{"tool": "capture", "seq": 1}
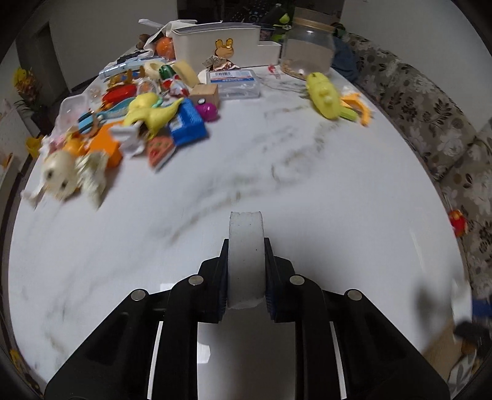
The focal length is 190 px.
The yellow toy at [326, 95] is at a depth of 23.4 cm.
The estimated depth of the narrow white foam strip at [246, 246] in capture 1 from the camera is 9.8 cm.
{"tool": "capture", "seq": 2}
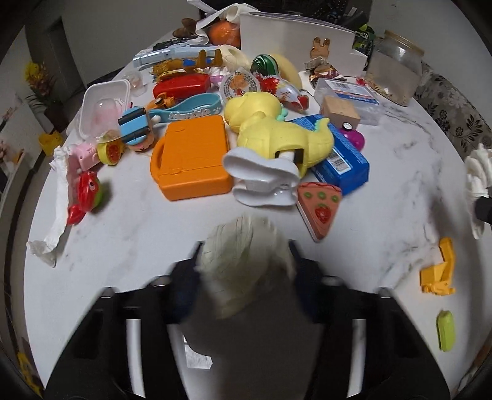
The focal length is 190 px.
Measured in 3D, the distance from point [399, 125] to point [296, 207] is 25.2 cm.
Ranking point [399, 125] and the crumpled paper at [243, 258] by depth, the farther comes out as point [399, 125].
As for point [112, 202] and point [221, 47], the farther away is point [221, 47].
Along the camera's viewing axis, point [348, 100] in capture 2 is 17.9 cm out.
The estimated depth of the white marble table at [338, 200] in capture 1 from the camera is 19.0 cm.
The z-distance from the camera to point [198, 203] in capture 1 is 18.0 cm.
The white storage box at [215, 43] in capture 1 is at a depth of 27.8 cm.
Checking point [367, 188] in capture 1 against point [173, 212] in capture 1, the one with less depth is point [173, 212] in capture 1.
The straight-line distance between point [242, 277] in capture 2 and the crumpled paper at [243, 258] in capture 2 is 1.1 cm.
